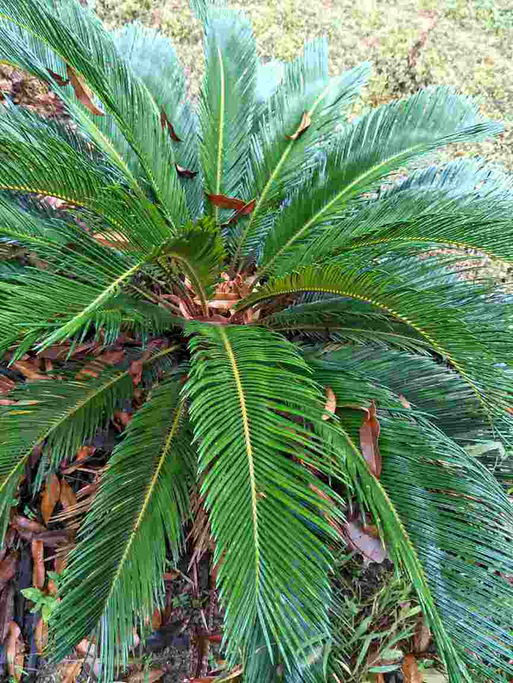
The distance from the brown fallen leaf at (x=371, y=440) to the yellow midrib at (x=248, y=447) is 20 centimeters.
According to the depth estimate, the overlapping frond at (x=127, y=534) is 86 centimeters from the camera.
